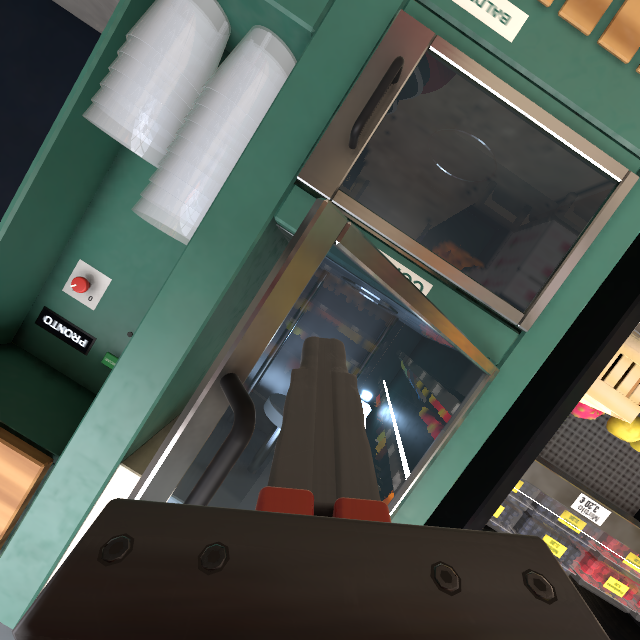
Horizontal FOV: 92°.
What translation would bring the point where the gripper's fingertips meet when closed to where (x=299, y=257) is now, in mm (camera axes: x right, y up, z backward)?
(-14, 55, -17)

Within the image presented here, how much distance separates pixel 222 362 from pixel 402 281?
14.9 cm

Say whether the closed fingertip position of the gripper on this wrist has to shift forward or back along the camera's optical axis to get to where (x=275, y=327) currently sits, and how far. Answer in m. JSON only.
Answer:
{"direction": "forward", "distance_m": 0.029}

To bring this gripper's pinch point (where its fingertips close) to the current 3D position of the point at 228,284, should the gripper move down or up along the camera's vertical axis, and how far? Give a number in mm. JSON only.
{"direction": "up", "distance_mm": 70}

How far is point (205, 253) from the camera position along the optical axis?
17.60 inches

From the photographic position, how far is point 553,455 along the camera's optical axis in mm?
1205

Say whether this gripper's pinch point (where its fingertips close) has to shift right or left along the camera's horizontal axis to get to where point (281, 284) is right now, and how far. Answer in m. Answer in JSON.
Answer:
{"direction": "left", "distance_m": 0.025}

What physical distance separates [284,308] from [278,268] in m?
0.026

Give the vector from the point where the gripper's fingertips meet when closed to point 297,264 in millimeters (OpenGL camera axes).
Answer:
(-15, 51, -18)

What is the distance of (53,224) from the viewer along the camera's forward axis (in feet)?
1.909

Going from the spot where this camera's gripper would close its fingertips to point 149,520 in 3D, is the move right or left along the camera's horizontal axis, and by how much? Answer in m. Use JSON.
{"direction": "left", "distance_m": 0.031}

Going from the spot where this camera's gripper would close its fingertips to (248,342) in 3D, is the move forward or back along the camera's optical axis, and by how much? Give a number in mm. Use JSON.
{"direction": "forward", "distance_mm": 23}

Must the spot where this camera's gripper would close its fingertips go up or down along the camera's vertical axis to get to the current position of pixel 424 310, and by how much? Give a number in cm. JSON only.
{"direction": "up", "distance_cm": 2.6}

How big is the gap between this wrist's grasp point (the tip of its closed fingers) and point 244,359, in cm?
5.7

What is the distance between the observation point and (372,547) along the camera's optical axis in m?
0.052

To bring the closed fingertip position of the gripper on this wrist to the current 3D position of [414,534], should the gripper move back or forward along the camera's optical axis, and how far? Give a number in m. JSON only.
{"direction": "back", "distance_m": 0.112}

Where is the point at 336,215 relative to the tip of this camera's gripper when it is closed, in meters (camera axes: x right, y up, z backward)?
(0.008, 0.081, -0.018)

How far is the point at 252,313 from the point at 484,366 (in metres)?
0.344

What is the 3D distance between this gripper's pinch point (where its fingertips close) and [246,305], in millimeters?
504

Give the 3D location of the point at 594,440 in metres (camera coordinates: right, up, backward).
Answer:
(1.076, -0.472, -1.197)
